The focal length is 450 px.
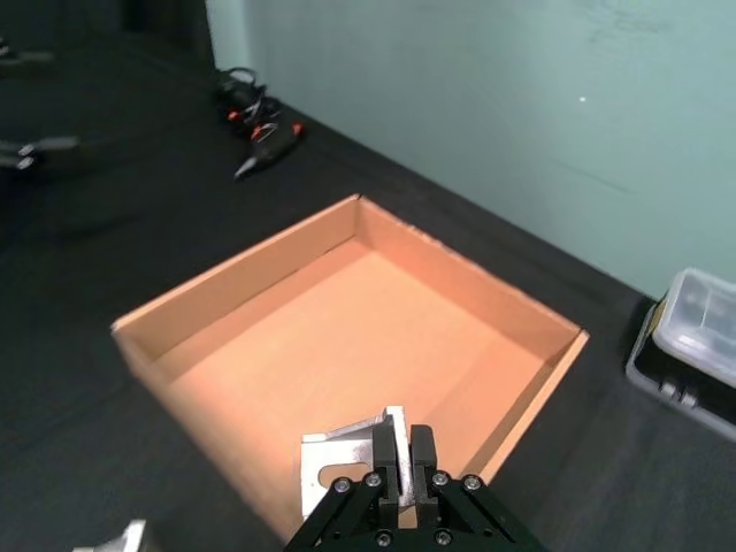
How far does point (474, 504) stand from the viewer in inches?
4.94

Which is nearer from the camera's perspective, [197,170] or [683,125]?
[197,170]

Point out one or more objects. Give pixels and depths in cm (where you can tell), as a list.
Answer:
- box [220,294]: 29.7 cm
- angle iron [345,462]

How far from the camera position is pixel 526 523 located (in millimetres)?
235

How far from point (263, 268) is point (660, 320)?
0.27m

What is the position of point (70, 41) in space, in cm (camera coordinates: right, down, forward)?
(-41.9, -33.3, 63.5)

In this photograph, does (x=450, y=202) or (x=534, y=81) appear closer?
(x=450, y=202)

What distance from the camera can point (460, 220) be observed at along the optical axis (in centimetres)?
42.8

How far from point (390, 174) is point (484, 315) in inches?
8.10

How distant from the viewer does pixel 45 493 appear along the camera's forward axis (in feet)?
0.72

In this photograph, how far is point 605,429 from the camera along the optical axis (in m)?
0.28

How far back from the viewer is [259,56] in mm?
1007

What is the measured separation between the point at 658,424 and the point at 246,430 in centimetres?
25.7

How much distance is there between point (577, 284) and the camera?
14.97 inches

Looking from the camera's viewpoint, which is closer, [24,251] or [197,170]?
[24,251]

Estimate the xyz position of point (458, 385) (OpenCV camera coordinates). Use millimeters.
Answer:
(59, 70, 290)

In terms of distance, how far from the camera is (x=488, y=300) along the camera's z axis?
1.059ft

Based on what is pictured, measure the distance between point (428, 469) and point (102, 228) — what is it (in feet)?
1.10
